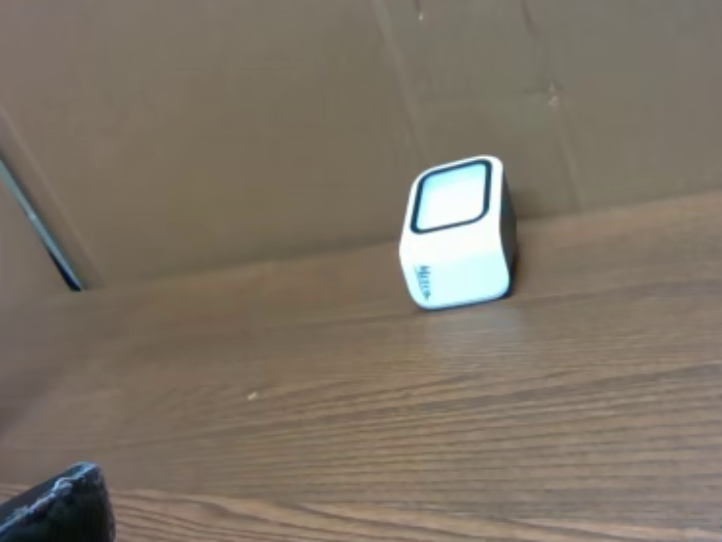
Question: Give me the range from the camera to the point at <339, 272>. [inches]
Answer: I'd say 28.1 in.

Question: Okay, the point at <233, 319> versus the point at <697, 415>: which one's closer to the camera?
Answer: I'd say the point at <697, 415>.

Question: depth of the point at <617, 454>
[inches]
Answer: The depth is 12.9 in.

